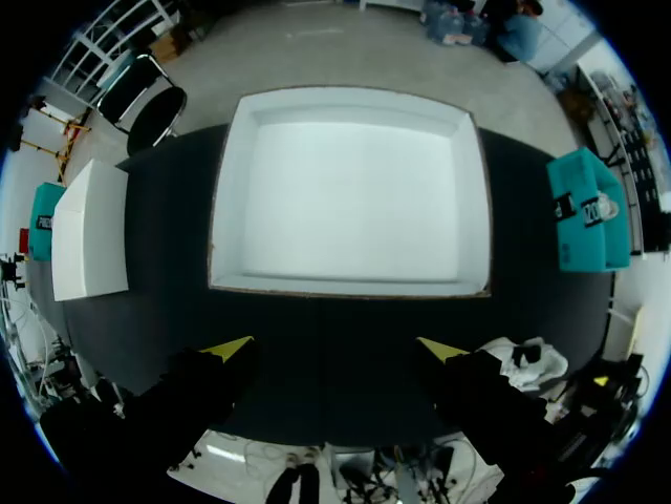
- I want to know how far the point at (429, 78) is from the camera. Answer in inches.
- Close to 22.7 in.
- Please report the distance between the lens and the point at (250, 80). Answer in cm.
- About 58.3 cm.
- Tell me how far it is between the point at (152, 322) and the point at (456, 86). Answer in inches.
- About 47.7 in.
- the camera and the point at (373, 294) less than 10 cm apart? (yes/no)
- no
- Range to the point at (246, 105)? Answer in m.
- I'd say 0.269 m.
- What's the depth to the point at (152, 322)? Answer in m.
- That's 0.350 m.
